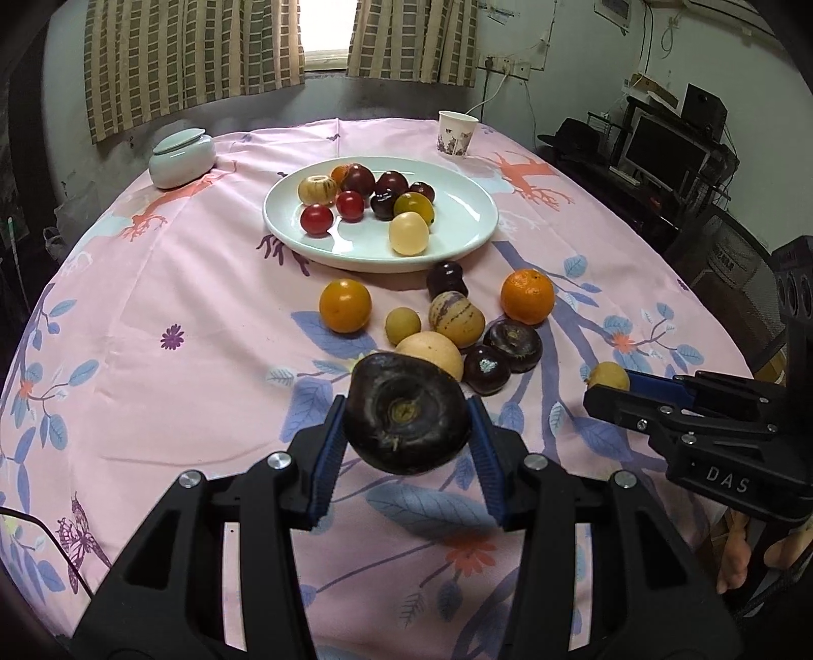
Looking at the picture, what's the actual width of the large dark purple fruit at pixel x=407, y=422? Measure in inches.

About 1.7 inches.

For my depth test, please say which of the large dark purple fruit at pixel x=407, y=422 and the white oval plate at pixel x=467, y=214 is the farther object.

Farther: the white oval plate

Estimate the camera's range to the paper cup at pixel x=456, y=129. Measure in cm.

Around 46.1 centimetres.

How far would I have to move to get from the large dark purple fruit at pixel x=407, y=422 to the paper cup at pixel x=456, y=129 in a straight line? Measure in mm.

Best guess: 519 millimetres.

